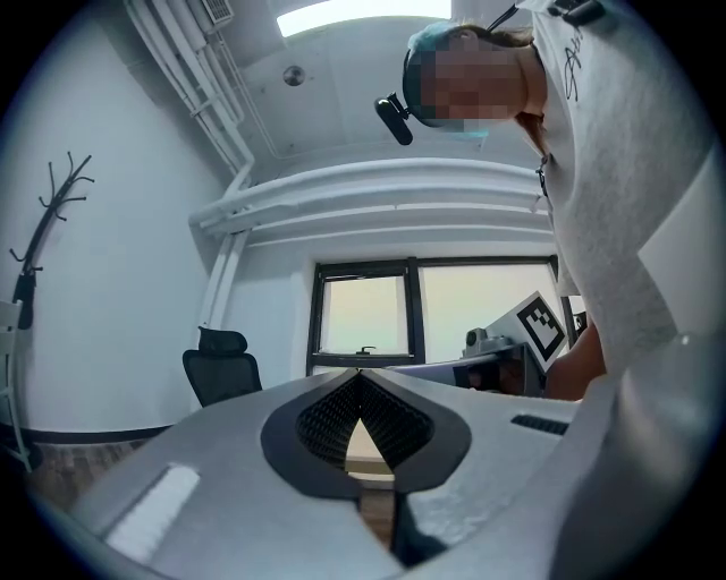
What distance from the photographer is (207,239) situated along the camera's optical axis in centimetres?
142.7

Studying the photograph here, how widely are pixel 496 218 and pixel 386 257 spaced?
3.583ft

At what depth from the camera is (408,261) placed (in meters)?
1.534

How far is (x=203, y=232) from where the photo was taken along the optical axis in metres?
1.375

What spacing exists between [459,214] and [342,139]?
64.81 inches

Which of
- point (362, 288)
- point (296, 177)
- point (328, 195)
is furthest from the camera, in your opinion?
point (362, 288)

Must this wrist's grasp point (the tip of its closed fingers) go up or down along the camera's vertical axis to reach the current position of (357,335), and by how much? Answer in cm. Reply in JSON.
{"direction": "down", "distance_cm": 39.4}

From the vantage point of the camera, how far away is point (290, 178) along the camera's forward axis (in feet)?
3.331

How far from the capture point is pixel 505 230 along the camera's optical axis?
4.024 feet

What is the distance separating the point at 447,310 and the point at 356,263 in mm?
950

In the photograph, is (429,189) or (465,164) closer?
(465,164)

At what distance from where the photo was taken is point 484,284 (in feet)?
4.676

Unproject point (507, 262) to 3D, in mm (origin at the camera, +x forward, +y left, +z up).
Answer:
(1412, -1495, 233)

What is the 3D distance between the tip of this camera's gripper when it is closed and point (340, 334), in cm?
145.5

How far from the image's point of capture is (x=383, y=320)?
1482mm

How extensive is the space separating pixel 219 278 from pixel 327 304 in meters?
1.014

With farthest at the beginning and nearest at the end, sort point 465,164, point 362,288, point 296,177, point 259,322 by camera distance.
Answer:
point 362,288 → point 259,322 → point 296,177 → point 465,164

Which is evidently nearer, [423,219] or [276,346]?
[276,346]

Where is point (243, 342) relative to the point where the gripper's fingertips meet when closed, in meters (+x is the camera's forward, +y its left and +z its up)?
(0.849, 0.763, -0.321)

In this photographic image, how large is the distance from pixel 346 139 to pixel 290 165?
2.531ft

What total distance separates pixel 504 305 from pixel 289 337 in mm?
1893

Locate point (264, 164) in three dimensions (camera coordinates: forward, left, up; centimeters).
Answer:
(184.0, 126.7, 161.6)

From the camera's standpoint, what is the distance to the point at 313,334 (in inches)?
57.41

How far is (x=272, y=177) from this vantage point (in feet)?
5.858

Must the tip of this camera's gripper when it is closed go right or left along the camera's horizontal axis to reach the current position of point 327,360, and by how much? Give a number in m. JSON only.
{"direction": "left", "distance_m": 0.285}

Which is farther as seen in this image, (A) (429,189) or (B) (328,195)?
(B) (328,195)

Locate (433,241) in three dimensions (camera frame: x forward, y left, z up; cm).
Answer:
(129.2, -59.5, 35.0)
